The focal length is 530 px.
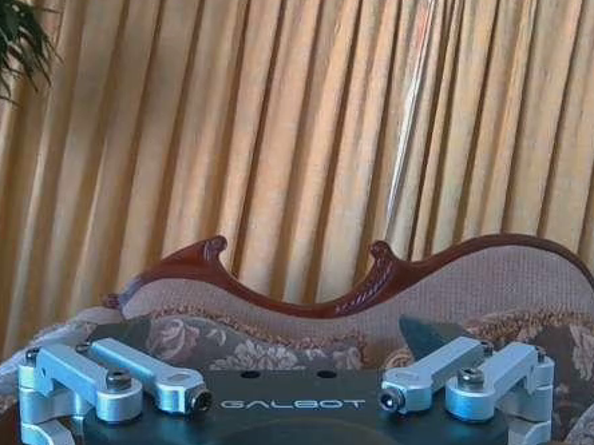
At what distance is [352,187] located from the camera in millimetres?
2341

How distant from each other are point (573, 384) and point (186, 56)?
187.6 cm

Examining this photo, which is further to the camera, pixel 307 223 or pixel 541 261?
pixel 307 223

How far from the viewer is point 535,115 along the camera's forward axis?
2.477 metres

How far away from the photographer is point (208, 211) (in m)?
2.308

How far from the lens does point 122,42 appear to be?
2237 millimetres

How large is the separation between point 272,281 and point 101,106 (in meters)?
1.082

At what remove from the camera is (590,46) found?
97.75 inches

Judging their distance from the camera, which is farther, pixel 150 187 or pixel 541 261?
pixel 150 187

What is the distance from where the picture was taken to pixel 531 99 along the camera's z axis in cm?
247.3

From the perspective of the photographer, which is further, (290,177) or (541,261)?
(290,177)

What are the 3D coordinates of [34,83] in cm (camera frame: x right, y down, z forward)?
(-115.6, -61.2, 219.5)

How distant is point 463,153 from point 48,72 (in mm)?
1873

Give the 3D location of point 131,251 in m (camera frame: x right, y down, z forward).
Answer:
(-0.738, 0.132, 2.297)

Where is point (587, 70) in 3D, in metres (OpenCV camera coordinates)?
(1.316, -0.696, 2.485)

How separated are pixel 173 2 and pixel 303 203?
1.064 m

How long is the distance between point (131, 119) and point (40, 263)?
0.753 meters

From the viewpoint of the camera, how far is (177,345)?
1475mm

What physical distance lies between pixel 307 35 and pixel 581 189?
142.2 cm

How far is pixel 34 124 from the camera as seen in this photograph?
2206 mm

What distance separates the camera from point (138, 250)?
2.296 metres
